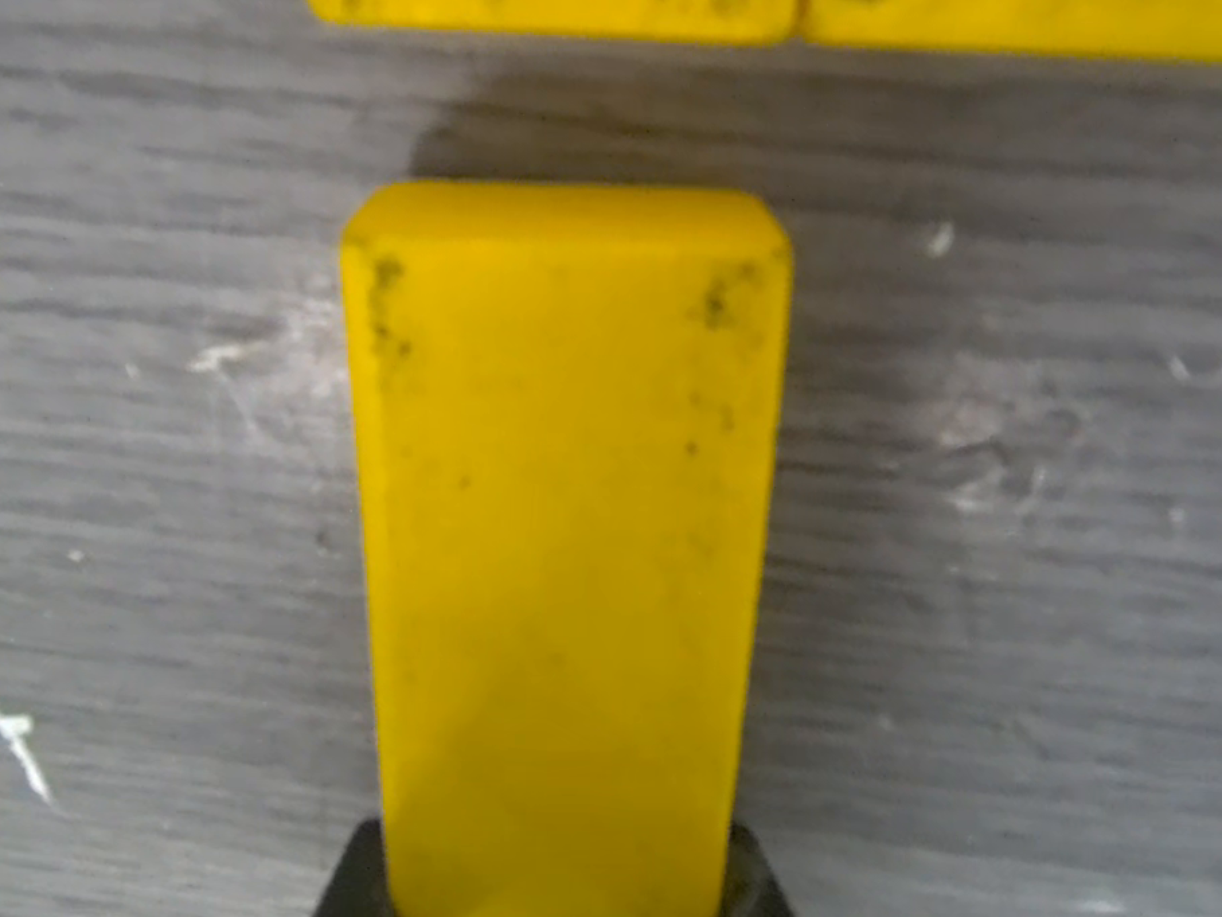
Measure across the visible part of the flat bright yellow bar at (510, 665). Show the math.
Actual size ≈ 2.8 cm
Opposite edges: (371, 662), (747, 672)
Size in pixels = √((747 − 371)² + (672 − 662)²) = 376 px
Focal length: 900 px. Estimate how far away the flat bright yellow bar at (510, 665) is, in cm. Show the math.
Depth = focal length × actual size / size in pixels = 900 × 2.8 / 376 = 6.7 cm
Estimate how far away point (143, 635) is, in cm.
9.2
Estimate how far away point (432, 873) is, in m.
0.075
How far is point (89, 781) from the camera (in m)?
0.101
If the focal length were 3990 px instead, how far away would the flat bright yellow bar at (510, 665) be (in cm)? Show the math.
Depth = focal length × actual size / size in pixels = 3990 × 2.8 / 376 = 29.7 cm
